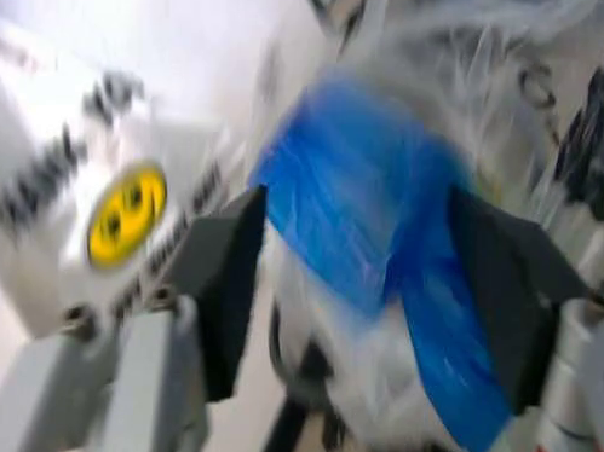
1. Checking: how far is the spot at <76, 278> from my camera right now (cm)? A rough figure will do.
45 cm.
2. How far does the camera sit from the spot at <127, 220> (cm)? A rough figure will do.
48 cm.
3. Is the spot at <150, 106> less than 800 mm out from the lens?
Yes.
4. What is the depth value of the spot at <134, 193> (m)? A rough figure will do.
0.48 m.
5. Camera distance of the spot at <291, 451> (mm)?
607 mm.
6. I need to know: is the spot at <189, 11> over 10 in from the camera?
Yes.
